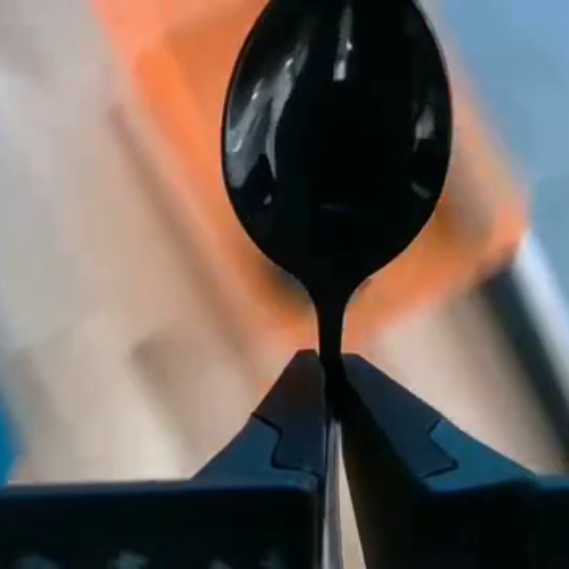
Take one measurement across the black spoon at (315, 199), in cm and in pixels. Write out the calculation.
True size ~ 3.9 cm
Edges: (229, 199), (437, 199)
Size in pixels = 437 - 229 = 208 px
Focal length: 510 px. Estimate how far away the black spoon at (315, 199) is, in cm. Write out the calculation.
Distance = focal length * true size / size in pixels = 510 * 3.9 / 208 = 9.6 cm
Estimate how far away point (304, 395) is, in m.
0.08
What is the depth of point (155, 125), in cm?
26.0
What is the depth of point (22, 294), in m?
0.24
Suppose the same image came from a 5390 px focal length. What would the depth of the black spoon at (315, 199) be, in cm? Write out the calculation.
Distance = focal length * true size / size in pixels = 5390 * 3.9 / 208 = 101.1 cm
